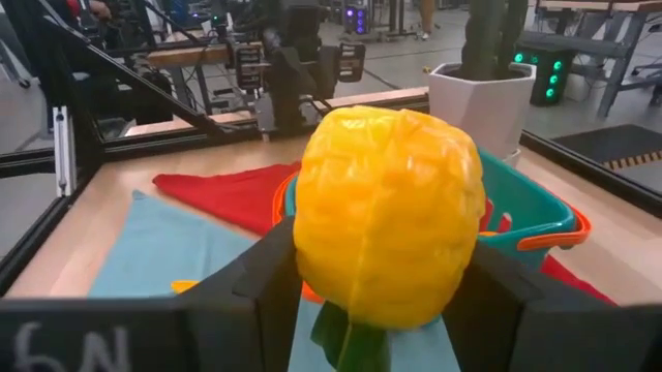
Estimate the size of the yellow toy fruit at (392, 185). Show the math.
True span ≈ 4.9 cm
Endpoints: (361, 321), (410, 111)
Span in the image = √((410 - 361)² + (321 - 111)²) = 216 px
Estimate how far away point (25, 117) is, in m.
3.10
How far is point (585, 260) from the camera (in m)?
0.34
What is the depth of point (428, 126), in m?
0.08
